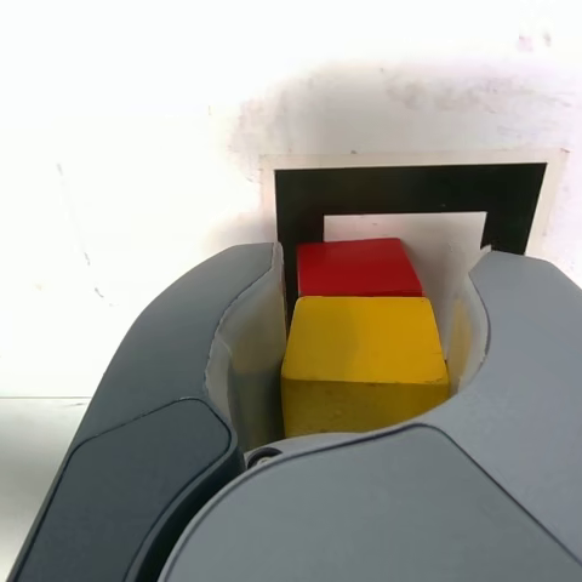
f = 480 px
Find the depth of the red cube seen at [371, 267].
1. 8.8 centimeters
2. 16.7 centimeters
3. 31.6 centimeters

2.

